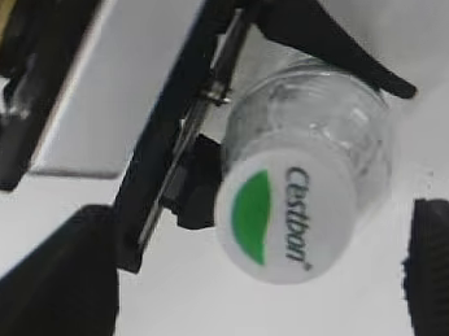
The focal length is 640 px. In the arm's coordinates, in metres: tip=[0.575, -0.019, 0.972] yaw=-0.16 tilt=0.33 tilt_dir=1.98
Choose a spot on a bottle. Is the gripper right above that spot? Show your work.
Bottle: at (332, 121)
Where the gripper would land: (278, 218)
Gap right in the picture ≈ 0.009 m
Gap up in the picture ≈ 0.013 m
Picture right, in the arm's axes = (cos(yaw), sin(yaw)) = (cos(-0.16), sin(-0.16)) = (0.987, -0.159)
Picture up, in the arm's axes = (-sin(yaw), cos(yaw)) = (0.159, 0.987)
Move = gap right * picture right + gap up * picture up = 0.009 * (0.987, -0.159) + 0.013 * (0.159, 0.987) = (0.011, 0.011) m
Goal = tip + move = (0.575, -0.019) + (0.011, 0.011) = (0.586, -0.008) m
Distance to move = sqrt(0.011^2 + 0.011^2) = 0.016 m
Lined up (within 0.02 m)? 0.016 < 0.02, so yes
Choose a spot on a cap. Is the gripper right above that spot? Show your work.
Cap: at (283, 216)
Where the gripper would land: (278, 218)
Gap right in the picture ≈ 0.002 m
Gap up in the picture ≈ 0.000 m
Picture right, in the arm's axes = (cos(yaw), sin(yaw)) = (cos(-0.16), sin(-0.16)) = (0.987, -0.159)
Picture up, in the arm's axes = (-sin(yaw), cos(yaw)) = (0.159, 0.987)
Move = gap right * picture right + gap up * picture up = 0.002 * (0.987, -0.159) + 0.000 * (0.159, 0.987) = (0.002, 0.000) m
Goal = tip + move = (0.575, -0.019) + (0.002, 0.000) = (0.577, -0.019) m
Distance to move = sqrt(0.002^2 + 0.000^2) = 0.002 m
Lined up (within 0.02 m)? 0.002 < 0.02, so yes
